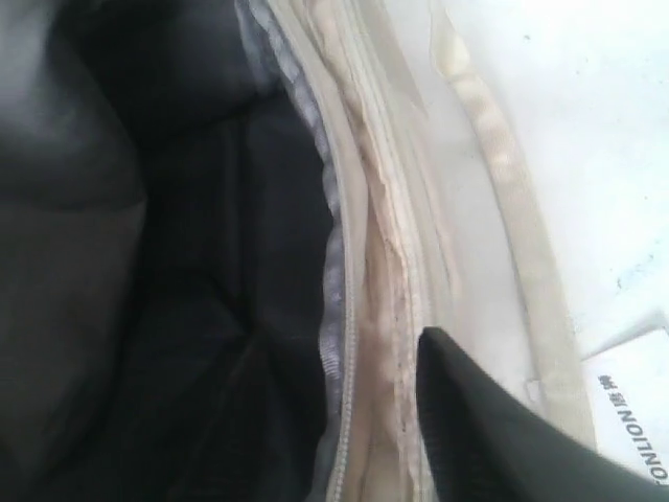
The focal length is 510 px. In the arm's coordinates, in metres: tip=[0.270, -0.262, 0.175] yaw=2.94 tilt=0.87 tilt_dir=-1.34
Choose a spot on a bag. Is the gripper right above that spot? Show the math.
Bag: at (330, 255)
Spot straight below the gripper: (395, 382)
Gap right in the picture: about -0.016 m
Gap up in the picture: about 0.039 m
Picture right, in the arm's axes = (cos(yaw), sin(yaw)) = (cos(2.94), sin(2.94)) = (-0.980, 0.200)
Picture up, in the arm's axes = (-sin(yaw), cos(yaw)) = (-0.200, -0.980)
Move = gap right * picture right + gap up * picture up = -0.016 * (-0.980, 0.200) + 0.039 * (-0.200, -0.980) = (0.008, -0.041) m
New position = tip + move = (0.270, -0.262) + (0.008, -0.041) = (0.278, -0.303) m
Length of the move = sqrt(0.008^2 + (-0.041)^2) = 0.042 m
Lined up (within 0.02 m)? 0.042 >= 0.02, so no
